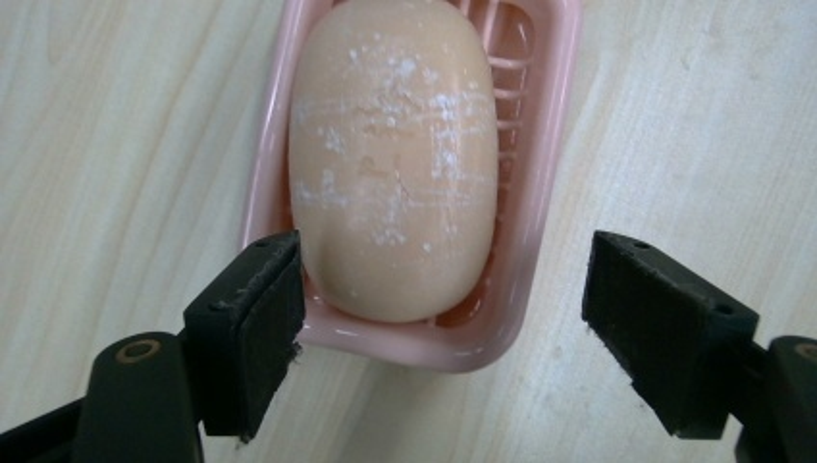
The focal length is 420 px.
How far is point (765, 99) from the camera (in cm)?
14.4
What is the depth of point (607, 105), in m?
0.146
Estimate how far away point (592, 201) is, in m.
0.147
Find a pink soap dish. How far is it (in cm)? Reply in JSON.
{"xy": [457, 342], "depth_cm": 11.9}
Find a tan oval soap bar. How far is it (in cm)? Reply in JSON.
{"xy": [392, 118], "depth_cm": 10.1}
